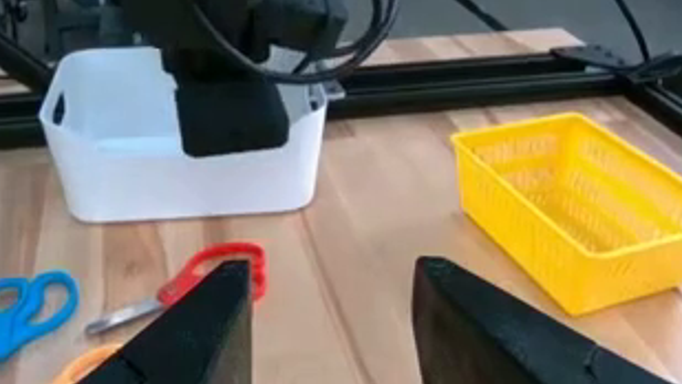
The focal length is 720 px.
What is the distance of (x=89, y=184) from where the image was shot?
0.476m

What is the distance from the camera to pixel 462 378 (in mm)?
95

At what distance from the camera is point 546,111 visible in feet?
2.256

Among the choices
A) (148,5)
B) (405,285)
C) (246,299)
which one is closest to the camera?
(246,299)

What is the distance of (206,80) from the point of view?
1.297 feet

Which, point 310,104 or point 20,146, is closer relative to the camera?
point 310,104

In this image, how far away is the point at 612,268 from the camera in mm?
416

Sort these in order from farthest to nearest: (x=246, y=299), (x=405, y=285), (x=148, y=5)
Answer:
(x=405, y=285) > (x=148, y=5) > (x=246, y=299)

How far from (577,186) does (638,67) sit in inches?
9.21

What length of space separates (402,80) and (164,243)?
1.012 feet

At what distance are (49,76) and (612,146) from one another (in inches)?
17.14

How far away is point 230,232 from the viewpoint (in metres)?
0.500

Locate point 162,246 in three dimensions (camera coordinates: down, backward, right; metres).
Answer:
(0.037, -0.484, -0.123)

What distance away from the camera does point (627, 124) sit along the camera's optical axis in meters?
0.668

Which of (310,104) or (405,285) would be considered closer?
(405,285)

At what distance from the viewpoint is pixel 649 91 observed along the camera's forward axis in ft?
2.289

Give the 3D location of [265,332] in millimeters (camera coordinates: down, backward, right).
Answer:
(81, -419, -45)

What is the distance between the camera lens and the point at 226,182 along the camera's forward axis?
0.493 m

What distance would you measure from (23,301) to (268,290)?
0.487 ft

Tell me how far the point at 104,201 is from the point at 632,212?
0.358 m

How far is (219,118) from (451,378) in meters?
0.311

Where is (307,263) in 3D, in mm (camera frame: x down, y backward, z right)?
(47, -476, -23)

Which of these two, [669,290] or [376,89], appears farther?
[376,89]
